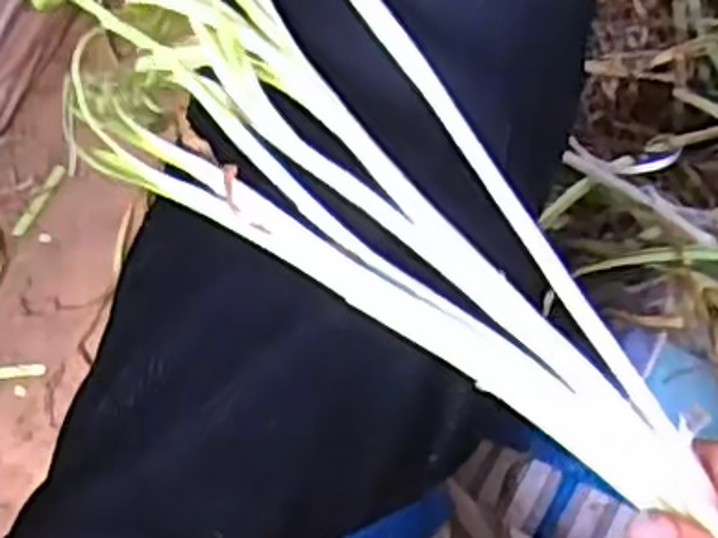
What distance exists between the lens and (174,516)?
0.352 meters

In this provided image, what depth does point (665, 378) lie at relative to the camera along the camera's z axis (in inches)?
19.78

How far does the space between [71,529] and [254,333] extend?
94mm

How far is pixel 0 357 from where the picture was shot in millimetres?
743

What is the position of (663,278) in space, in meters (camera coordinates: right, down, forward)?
(0.145, 0.005, 0.534)

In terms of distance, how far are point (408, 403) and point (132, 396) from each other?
0.313 feet

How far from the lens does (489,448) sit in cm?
47.4

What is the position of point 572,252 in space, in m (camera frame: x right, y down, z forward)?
(0.106, -0.007, 0.556)

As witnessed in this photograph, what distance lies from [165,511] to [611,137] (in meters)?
0.378

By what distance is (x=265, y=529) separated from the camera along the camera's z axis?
352 millimetres

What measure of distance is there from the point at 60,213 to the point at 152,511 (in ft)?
1.422

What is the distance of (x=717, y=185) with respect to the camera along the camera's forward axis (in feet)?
1.912

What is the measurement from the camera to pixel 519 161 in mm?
420

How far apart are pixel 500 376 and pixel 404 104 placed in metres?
0.093

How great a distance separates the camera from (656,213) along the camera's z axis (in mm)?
552

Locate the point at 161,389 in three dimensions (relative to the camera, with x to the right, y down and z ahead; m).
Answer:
(-0.067, 0.041, 0.367)

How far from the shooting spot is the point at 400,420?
376mm
